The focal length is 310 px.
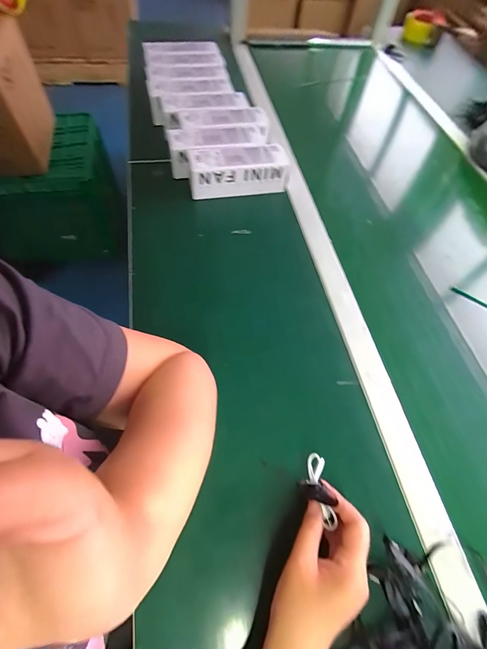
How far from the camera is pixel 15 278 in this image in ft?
0.711

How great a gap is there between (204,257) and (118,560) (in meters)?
0.492

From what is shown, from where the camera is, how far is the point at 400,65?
0.999 meters

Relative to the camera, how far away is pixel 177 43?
729 millimetres

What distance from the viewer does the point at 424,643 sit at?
274mm

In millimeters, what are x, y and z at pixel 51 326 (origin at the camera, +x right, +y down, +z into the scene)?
(-138, 2, 223)

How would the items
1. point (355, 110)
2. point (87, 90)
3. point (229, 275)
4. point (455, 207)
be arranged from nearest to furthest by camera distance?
point (229, 275)
point (455, 207)
point (355, 110)
point (87, 90)

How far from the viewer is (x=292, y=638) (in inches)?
9.53

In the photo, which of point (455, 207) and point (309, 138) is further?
point (309, 138)

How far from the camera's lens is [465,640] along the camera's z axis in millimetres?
291

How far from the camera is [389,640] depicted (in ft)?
0.897

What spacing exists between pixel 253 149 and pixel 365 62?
0.794 metres

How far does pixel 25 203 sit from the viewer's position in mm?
1145

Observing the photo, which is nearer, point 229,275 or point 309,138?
point 229,275

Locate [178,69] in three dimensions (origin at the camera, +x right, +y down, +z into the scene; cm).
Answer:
(-14.6, -57.2, 69.3)

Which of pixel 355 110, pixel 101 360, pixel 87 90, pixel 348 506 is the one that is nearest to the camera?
pixel 101 360

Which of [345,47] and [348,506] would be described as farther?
[345,47]

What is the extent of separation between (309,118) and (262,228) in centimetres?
97.0

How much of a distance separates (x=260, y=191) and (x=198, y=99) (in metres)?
0.242

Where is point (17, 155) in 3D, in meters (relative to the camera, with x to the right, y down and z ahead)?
(-0.778, -0.582, 1.065)

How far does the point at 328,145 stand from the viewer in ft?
4.296

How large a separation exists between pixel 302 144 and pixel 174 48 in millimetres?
726

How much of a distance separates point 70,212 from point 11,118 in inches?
12.68
